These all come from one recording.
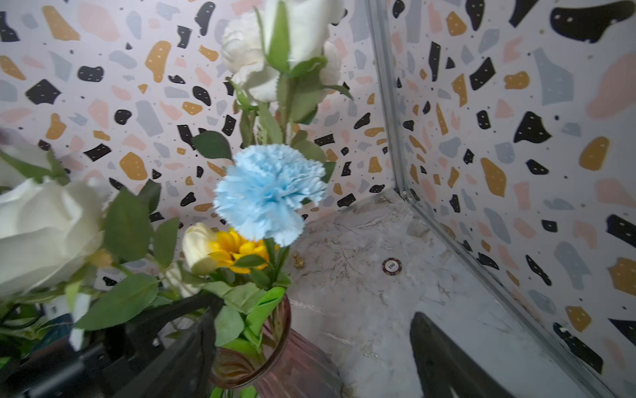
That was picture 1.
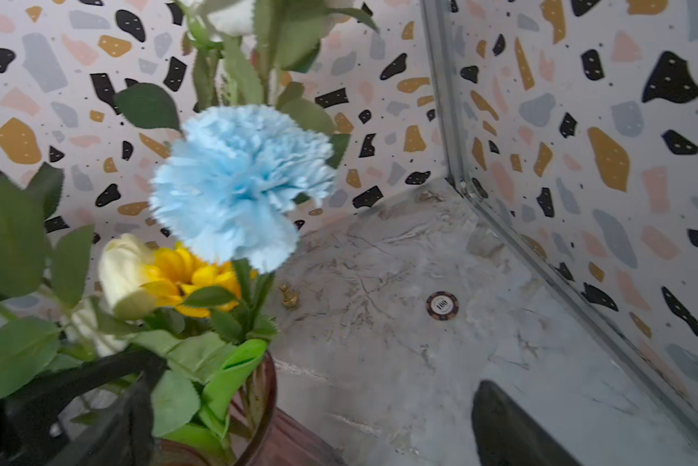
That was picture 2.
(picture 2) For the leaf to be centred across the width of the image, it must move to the right.
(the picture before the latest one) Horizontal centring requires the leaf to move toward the right.
